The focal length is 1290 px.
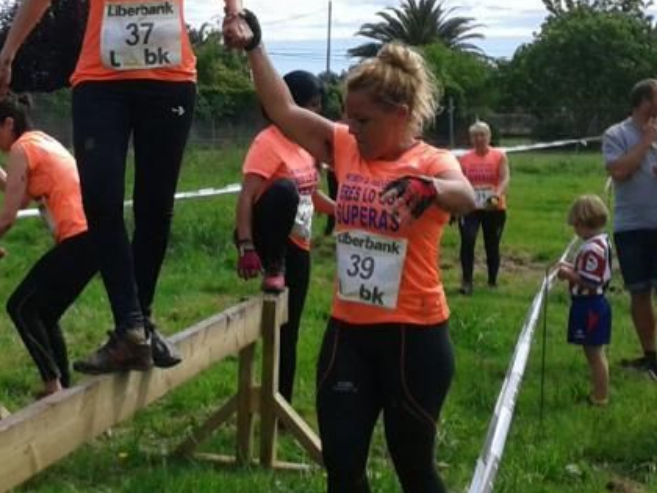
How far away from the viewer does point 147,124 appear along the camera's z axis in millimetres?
4597

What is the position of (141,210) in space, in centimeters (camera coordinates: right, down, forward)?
(-72, -14, 497)

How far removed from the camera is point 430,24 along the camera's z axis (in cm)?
7540

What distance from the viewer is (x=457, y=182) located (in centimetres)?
417

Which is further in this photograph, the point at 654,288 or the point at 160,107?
the point at 654,288

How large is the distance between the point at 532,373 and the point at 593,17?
141 ft

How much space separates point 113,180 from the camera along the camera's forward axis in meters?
4.58

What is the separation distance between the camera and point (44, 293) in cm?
642

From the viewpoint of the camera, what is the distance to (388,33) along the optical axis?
242 feet

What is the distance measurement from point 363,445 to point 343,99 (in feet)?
3.82

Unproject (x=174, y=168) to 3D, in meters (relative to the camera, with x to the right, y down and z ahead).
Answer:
(-0.57, -0.29, 4.75)

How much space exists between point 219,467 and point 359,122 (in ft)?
8.57

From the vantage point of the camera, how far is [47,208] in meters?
6.63

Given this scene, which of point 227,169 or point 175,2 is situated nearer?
point 175,2

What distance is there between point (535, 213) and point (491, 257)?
7.16m

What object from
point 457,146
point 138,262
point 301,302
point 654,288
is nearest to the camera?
point 138,262

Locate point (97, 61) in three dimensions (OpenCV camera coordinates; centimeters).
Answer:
(-81, -65, 449)

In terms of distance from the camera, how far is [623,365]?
9.50 meters

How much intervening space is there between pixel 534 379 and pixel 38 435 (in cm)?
526

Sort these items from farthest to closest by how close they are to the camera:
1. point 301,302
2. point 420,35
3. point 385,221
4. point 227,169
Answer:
1. point 420,35
2. point 227,169
3. point 301,302
4. point 385,221

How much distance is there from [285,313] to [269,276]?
46cm

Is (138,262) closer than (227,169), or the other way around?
(138,262)

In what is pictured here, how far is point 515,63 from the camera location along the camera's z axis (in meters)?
51.7
